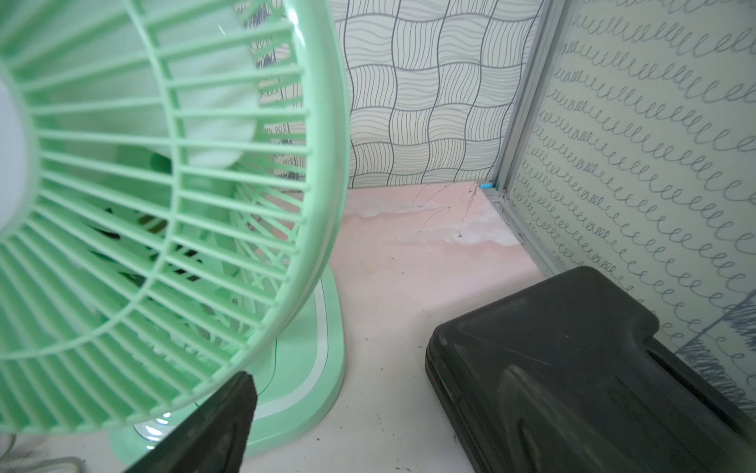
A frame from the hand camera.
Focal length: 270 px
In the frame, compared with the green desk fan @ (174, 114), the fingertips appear lower.
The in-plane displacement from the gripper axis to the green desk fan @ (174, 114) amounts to 57 mm left and 82 mm up.
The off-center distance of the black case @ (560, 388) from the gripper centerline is 126 mm right.
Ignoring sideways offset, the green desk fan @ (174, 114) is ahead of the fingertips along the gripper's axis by 17 mm.
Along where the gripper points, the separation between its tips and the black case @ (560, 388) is 55 mm.
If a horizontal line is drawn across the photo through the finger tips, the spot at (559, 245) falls above it.
